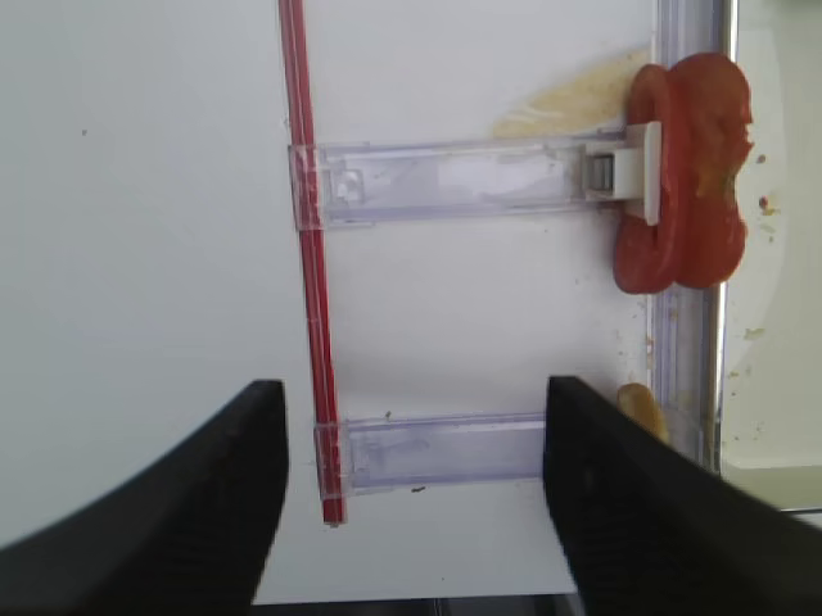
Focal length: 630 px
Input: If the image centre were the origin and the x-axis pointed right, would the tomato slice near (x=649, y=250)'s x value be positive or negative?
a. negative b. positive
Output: b. positive
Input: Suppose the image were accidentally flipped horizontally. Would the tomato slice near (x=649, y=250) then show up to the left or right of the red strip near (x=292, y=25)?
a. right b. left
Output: b. left
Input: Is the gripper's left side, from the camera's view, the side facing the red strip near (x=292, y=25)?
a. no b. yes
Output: b. yes
